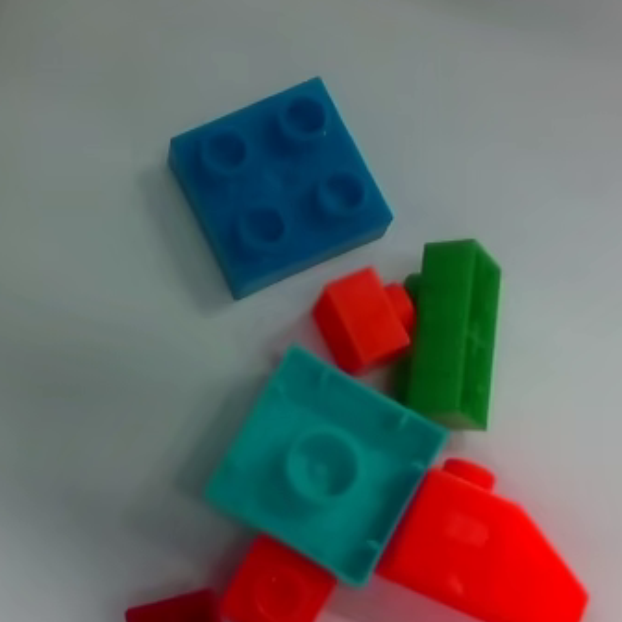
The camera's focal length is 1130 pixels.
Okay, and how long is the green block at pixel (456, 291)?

32 mm

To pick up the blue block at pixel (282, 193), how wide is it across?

31 mm

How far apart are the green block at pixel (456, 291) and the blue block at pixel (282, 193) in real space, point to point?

35 mm

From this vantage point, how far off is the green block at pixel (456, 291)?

194 mm

